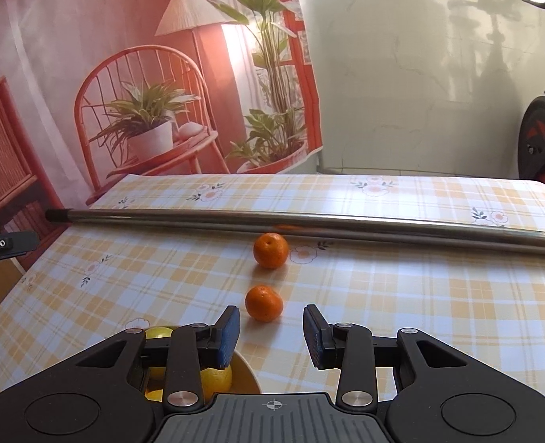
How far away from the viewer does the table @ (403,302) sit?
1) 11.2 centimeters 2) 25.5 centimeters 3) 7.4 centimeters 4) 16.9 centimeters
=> 2) 25.5 centimeters
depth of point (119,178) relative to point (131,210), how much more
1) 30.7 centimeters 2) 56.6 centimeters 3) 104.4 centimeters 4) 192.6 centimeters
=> 1) 30.7 centimeters
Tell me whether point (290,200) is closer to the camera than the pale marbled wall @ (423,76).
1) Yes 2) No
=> 1) Yes
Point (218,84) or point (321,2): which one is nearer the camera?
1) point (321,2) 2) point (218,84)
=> 2) point (218,84)
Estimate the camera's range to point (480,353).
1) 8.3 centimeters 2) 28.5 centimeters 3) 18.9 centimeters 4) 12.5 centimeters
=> 3) 18.9 centimeters
